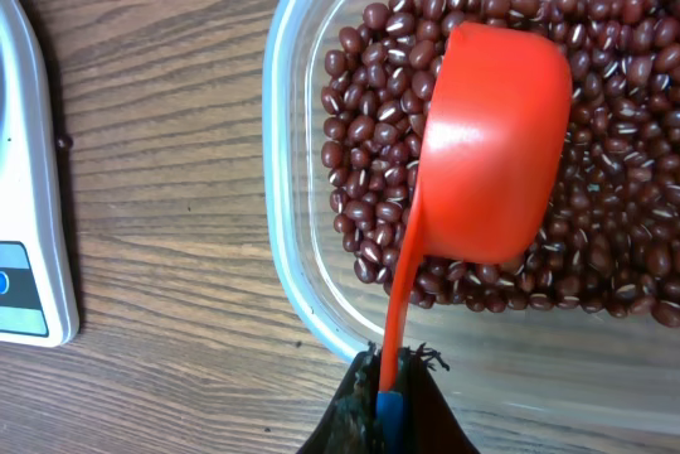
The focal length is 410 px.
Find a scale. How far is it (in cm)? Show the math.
Position in the image: (38, 298)
Edges: (39, 48), (39, 344)
Apparent span = 344 − 48 = 296 px
True span ≈ 16.2 cm
Distance from the camera = focal length × true span ÷ apparent span = 410 × 16.2 ÷ 296 = 22.4 cm
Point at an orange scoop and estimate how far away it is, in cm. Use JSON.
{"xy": [496, 125], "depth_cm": 8.4}
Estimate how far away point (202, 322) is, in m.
0.211
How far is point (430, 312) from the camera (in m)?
0.173
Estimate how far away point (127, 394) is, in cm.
23.3
